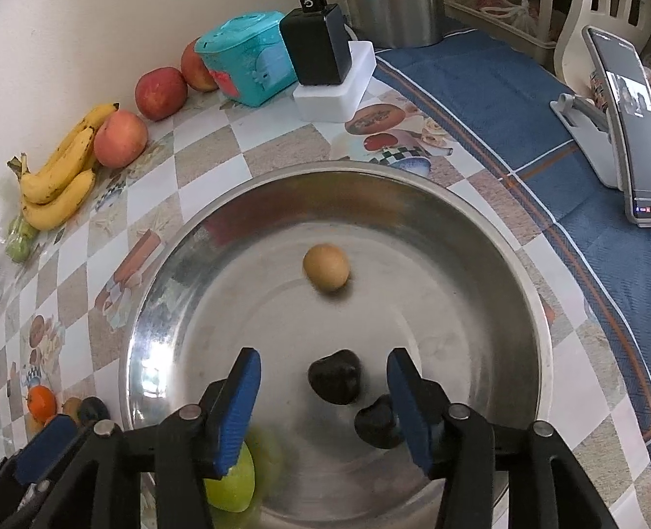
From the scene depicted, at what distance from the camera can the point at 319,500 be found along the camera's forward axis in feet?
0.406

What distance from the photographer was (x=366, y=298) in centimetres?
16.7

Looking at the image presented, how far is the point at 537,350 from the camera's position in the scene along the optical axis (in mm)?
105

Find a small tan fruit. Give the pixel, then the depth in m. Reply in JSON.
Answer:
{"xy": [327, 268], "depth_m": 0.161}

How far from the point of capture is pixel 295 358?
162 millimetres

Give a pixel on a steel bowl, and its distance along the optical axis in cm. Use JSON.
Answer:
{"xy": [537, 314], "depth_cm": 11.0}

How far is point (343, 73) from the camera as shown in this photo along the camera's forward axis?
209 millimetres

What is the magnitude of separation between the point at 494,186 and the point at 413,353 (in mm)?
127

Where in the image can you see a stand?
(593, 146)

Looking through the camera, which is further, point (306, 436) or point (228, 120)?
point (228, 120)

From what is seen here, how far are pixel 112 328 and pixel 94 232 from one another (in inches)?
5.19

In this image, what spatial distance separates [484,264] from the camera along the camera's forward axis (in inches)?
5.38

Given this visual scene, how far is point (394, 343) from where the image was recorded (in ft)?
0.502

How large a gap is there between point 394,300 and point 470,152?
130 mm

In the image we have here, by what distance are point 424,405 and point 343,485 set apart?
0.091 metres

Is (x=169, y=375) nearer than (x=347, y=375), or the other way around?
(x=347, y=375)

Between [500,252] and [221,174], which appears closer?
[500,252]

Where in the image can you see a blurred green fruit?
(232,480)

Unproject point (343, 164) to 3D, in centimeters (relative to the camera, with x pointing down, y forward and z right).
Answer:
(-5.9, 17.0, 1.1)

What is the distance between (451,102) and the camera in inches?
8.75

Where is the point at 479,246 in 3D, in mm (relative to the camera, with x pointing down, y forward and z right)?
(-10, 137, 78)
